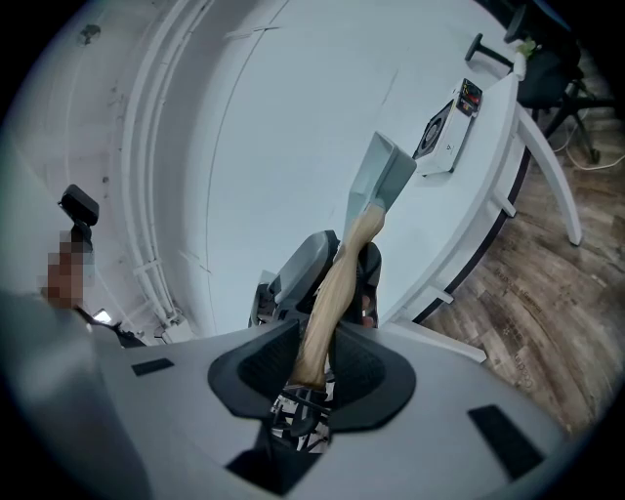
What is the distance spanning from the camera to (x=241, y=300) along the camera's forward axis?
1.502 metres

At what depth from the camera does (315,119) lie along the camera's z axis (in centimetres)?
70.7

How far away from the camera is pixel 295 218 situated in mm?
985

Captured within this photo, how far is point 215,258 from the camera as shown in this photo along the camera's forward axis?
1.389 metres

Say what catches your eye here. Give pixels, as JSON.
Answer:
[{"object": "pan", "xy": [382, 176]}, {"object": "stove", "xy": [446, 121]}, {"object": "handle", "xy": [330, 284]}]

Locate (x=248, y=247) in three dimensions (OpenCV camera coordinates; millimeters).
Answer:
(-564, -28, 1194)

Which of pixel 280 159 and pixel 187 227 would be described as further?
pixel 187 227

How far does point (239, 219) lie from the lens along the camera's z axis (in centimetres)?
111.4

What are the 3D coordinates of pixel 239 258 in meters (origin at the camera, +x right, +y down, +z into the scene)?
(-0.690, 0.069, 1.272)

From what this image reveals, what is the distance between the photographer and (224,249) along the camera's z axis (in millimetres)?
1296

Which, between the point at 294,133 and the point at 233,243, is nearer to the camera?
the point at 294,133

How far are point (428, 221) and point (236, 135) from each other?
1293 millimetres

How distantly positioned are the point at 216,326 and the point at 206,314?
0.257 metres

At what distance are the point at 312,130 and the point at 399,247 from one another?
808 mm

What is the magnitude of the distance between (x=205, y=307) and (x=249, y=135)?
2359 mm

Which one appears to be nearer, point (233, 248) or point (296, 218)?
point (296, 218)

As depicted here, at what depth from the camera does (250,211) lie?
1062 mm

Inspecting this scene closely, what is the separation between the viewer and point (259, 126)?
0.799 m
